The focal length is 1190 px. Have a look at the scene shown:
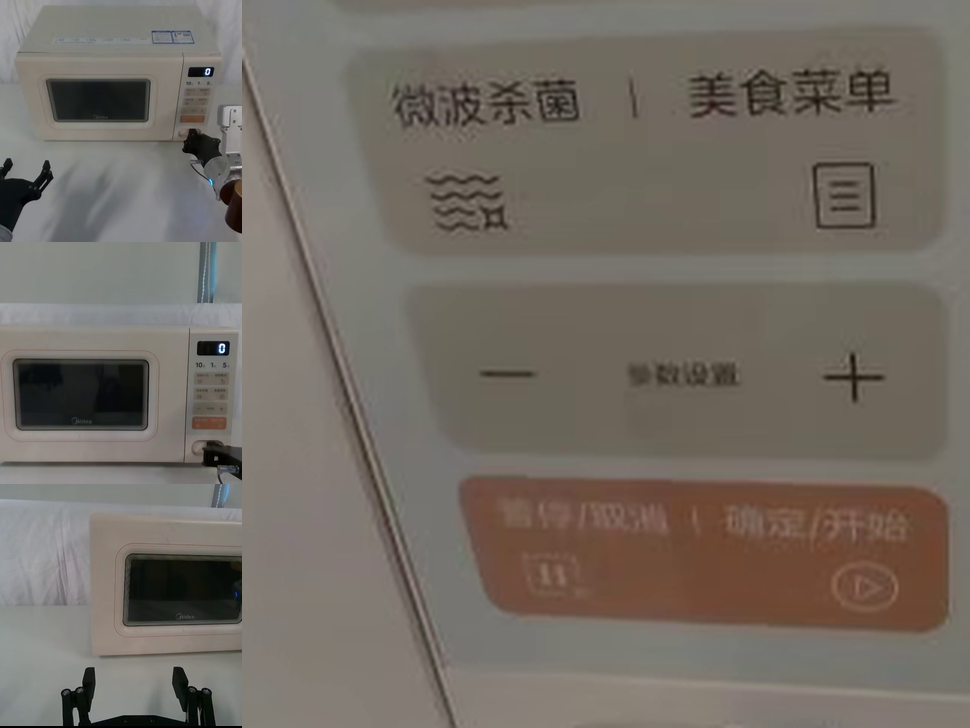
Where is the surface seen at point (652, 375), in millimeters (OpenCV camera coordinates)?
(5, 1, 131)

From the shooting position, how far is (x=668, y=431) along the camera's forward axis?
135 millimetres

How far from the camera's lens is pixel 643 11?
10.8 centimetres

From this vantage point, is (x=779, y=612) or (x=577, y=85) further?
(x=779, y=612)

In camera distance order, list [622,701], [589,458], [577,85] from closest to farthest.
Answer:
[577,85]
[589,458]
[622,701]

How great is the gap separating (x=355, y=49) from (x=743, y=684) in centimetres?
9.2

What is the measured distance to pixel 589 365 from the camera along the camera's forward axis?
132 mm

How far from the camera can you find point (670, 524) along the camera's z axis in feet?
0.47

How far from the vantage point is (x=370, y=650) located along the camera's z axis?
0.17 meters

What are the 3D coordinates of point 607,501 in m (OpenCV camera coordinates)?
(0.000, 0.016, 0.143)

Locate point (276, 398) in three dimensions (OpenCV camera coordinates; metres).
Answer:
(-0.039, 0.004, 0.148)

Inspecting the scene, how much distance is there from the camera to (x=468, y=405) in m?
0.14

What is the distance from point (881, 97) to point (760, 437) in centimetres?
4.2

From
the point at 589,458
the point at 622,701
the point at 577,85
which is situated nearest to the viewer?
the point at 577,85

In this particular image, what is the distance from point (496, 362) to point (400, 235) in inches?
0.70

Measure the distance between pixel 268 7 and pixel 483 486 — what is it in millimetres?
60

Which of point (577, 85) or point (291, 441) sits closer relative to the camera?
point (577, 85)

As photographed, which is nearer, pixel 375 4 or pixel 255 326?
pixel 375 4

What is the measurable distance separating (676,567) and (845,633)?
23 millimetres

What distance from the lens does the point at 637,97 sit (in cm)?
11.3

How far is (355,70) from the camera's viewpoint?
0.391ft

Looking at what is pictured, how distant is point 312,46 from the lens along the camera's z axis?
0.390ft

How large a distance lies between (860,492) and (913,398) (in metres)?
0.01
